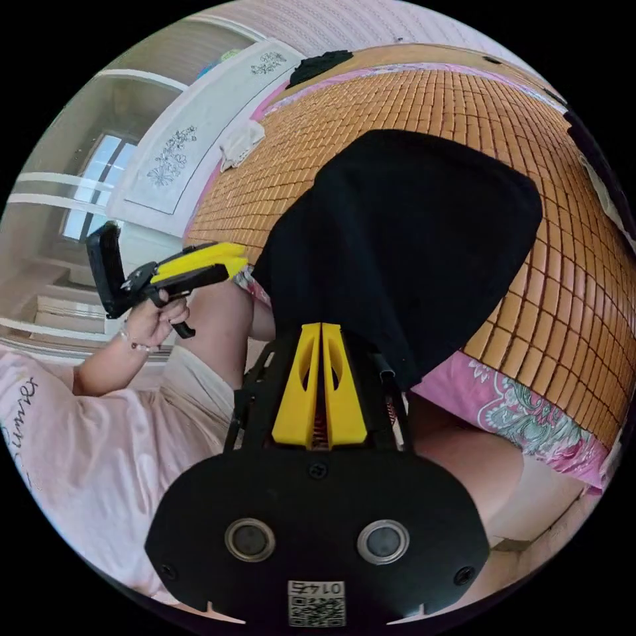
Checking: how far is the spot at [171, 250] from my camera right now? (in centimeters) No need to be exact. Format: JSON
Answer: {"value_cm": 98}
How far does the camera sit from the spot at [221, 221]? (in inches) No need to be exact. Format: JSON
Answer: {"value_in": 20}
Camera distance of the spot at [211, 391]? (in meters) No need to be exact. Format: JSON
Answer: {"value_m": 0.31}
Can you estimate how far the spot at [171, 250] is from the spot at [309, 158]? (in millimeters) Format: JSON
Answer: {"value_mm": 1206}
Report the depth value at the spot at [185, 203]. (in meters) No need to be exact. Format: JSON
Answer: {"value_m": 0.81}
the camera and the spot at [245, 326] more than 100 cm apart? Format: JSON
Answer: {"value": false}
